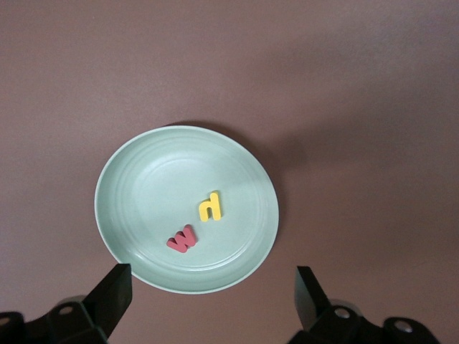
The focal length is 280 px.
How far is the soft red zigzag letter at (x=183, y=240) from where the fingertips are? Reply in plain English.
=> Around 17 centimeters to the soft red zigzag letter at (x=183, y=240).
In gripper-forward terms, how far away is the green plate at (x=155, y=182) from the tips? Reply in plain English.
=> 15 centimeters ahead.
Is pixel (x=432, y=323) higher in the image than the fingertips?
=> No.
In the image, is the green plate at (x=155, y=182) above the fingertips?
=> Yes.
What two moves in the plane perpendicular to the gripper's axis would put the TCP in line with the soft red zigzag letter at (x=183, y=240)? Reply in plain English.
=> Aligning the claw with the soft red zigzag letter at (x=183, y=240) in gripper coordinates takes 5 centimeters left and 3 centimeters down.
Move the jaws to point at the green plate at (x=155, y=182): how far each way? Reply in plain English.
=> You'd go 8 centimeters left and 4 centimeters up.
